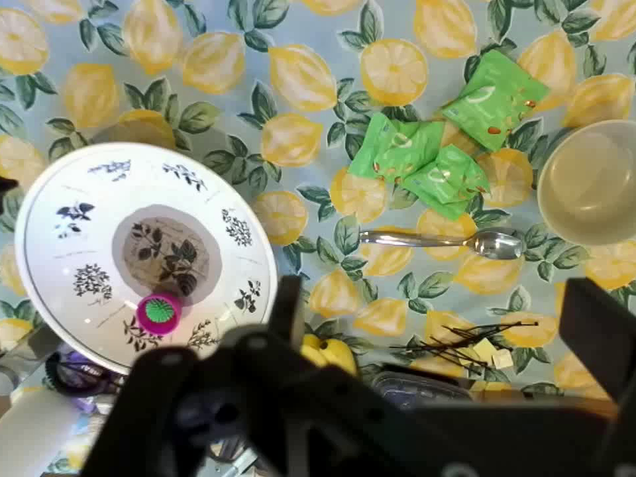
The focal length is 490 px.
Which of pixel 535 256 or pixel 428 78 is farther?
pixel 535 256

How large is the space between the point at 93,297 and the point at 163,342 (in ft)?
0.377

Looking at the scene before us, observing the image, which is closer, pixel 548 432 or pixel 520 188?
pixel 548 432

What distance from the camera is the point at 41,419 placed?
766mm

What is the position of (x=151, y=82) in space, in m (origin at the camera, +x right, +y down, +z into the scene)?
(-0.201, -0.189, 0.599)

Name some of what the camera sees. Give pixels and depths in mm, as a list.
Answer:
- large white patterned bowl (84, 218): 656 mm
- silver spoon (428, 240): 629 mm
- small pink cup (158, 314): 679 mm
- grey bowl (607, 182): 563 mm

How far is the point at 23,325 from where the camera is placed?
0.768 metres

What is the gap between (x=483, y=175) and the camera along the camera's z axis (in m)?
0.580

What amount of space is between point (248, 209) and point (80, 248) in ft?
0.858

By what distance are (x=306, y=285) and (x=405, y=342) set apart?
16.7 cm

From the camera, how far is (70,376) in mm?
788

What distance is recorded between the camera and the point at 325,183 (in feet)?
2.035

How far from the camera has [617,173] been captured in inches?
21.95

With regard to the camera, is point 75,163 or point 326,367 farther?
point 75,163

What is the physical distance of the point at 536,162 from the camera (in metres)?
0.576

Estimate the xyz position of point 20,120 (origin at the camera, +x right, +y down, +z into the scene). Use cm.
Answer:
(-37.7, -15.0, 63.9)

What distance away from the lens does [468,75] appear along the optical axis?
0.551 m

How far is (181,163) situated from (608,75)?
1.639 feet
